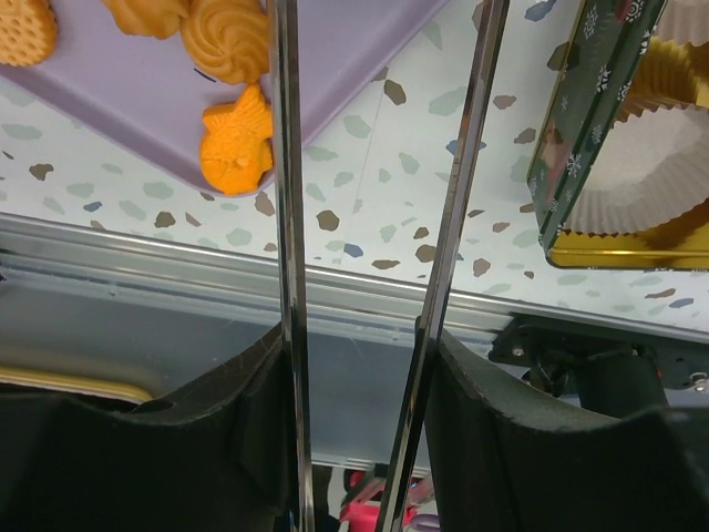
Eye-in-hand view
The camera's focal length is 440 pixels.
If the photo were rotated 360 degrees, which side would the purple tray at <136, 89> end up on, right or left?
[A] right
[B] left
[B]
Would a small pan to the right move the fish cookie at <28, 22> closer to the edge of the picture?
[A] no
[B] yes
[B]
Pulling the fish cookie at <28, 22> toward the side edge of the photo it's farthest from: right or left?
[A] right
[B] left
[A]
After spinning the image half a turn, is the purple tray at <136, 89> on the left-hand side?
[A] no
[B] yes
[A]
